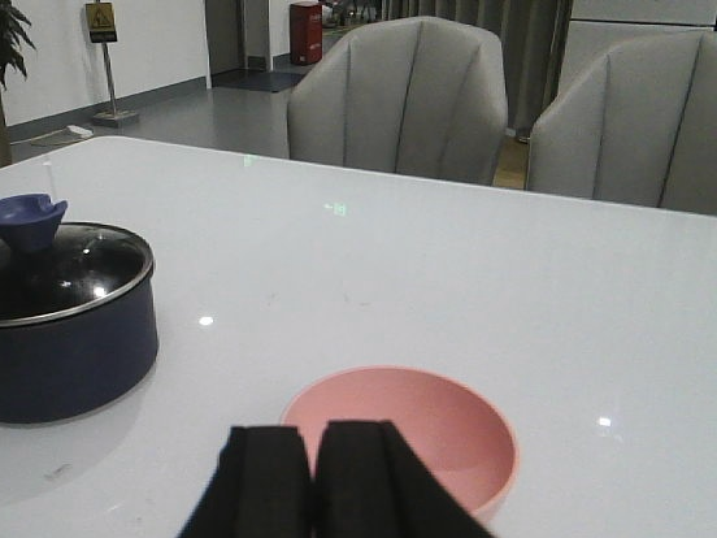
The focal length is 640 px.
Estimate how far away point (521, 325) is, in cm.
58.4
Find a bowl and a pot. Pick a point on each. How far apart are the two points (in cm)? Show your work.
Bowl: pixel (450, 425), depth ≈ 40.6 cm
Pot: pixel (37, 308), depth ≈ 43.0 cm
Difference across the image ≈ 28.1 cm
Depth difference = 43.0 − 40.6 = 2.4 cm
Total distance = √(difference across the image² + depth difference²) = √(28.1² + 2.4²) = 28.2 cm
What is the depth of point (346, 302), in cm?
62.5
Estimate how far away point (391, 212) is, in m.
0.83
